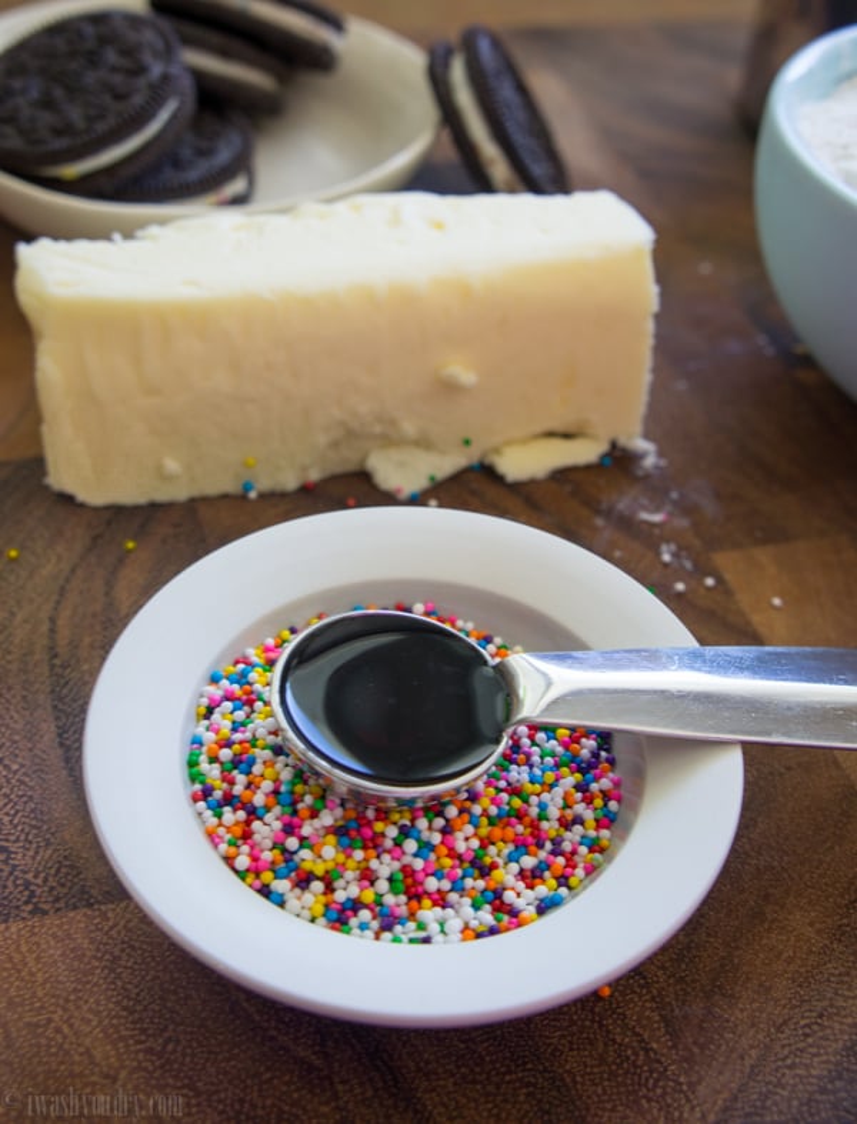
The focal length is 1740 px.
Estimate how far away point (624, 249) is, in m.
0.337
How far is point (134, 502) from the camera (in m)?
0.340
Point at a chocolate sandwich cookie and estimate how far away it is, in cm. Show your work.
Location: (494, 116)
Endpoints: (447, 42), (539, 193)
Size in the image = √((539 - 447)² + (193 - 42)²) = 177 px
Real size ≈ 4.0 cm
Distance from the camera = focal length · real size / size in the image = 1740 · 4.0 / 177 = 39.3 cm
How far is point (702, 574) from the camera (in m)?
0.334
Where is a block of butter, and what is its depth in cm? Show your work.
Location: (342, 346)
Endpoints: (37, 372), (654, 312)
Size in the image = √((654 - 37)² + (372 - 312)²) = 620 px
Real size ≈ 11.9 cm
Distance from the camera = focal length · real size / size in the image = 1740 · 11.9 / 620 = 33.4 cm
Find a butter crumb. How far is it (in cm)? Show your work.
Location: (543, 456)
Endpoints: (486, 463), (607, 446)
Size in the image = √((607 - 486)² + (463 - 446)²) = 122 px
Real size ≈ 2.5 cm
Distance from the camera = focal length · real size / size in the image = 1740 · 2.5 / 122 = 35.7 cm
